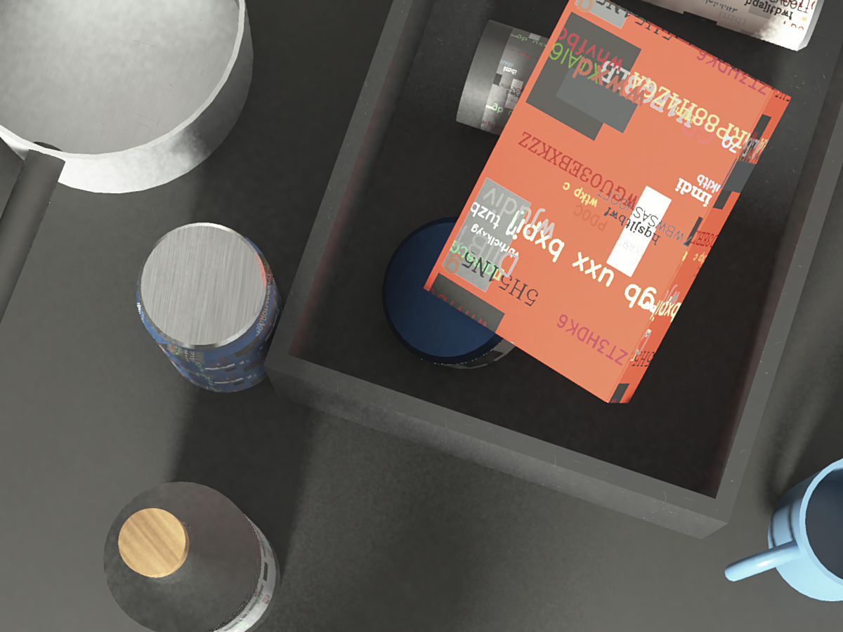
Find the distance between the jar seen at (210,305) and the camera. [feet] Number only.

3.9

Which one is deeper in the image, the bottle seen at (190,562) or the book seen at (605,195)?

book

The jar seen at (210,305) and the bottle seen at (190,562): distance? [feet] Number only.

0.6

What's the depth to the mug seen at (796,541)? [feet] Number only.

4.0

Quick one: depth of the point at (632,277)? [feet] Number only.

4.0

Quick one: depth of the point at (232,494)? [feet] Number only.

4.3

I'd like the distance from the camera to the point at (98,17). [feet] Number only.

4.5

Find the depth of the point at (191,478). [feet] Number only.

4.3

